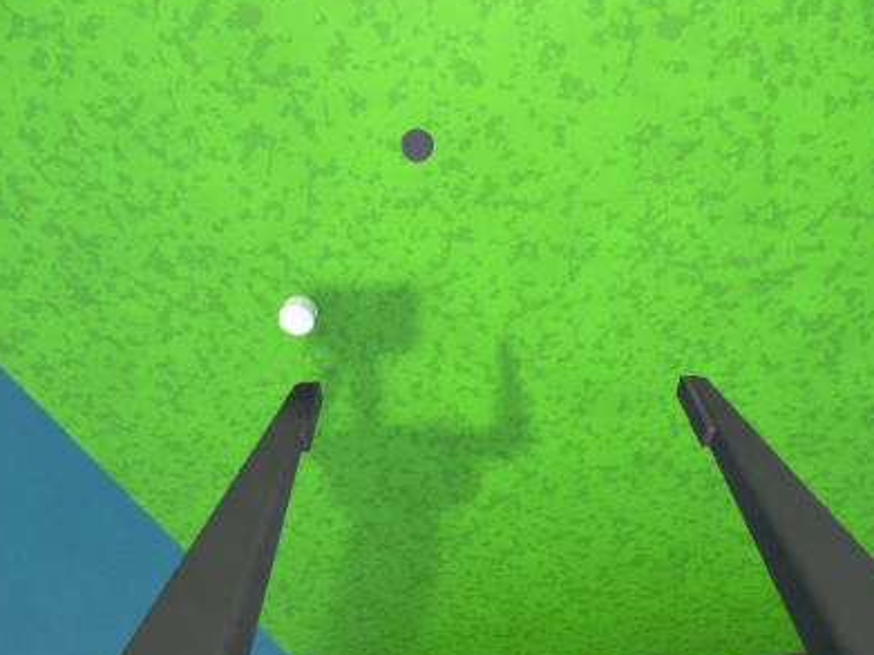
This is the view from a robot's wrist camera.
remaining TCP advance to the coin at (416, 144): 28.1 cm.
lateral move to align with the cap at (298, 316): Left by 13.3 cm.
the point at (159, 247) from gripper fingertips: 39.1 cm.
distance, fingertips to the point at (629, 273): 34.6 cm.
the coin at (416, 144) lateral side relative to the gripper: Left.
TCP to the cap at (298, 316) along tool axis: 26.7 cm.
